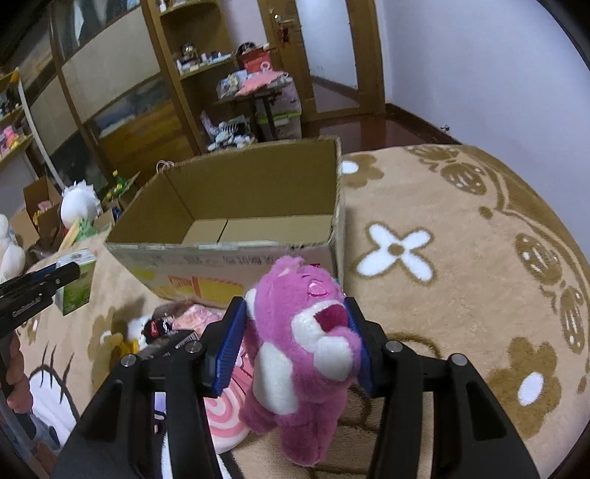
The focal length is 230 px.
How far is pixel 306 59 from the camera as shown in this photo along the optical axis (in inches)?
54.07

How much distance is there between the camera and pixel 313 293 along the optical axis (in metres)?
0.10

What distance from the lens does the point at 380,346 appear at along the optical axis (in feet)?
0.24

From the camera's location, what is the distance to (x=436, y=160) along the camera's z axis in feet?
1.12

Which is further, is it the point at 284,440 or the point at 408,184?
the point at 408,184

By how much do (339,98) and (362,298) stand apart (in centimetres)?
199.5

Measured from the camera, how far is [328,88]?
64.03 inches

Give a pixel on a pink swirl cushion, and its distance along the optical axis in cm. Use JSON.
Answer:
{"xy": [224, 418], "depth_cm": 12.1}

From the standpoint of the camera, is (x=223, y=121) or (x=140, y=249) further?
(x=223, y=121)

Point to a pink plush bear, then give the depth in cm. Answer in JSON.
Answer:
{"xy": [306, 354], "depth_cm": 8.6}

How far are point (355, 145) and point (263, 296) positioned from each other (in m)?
1.53

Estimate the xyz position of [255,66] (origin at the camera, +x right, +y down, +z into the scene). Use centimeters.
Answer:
(-26.7, -118.6, 123.7)

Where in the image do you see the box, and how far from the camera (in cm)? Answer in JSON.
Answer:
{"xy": [235, 257], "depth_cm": 14.8}

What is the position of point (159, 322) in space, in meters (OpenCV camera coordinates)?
(-0.149, 0.090, 0.210)

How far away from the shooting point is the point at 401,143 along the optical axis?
4.501ft

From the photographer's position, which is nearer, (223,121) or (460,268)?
(460,268)

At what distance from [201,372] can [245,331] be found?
0.05 meters

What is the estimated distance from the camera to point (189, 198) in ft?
1.02

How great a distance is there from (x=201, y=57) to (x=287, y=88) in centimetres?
57.9

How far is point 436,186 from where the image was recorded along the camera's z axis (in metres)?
0.29
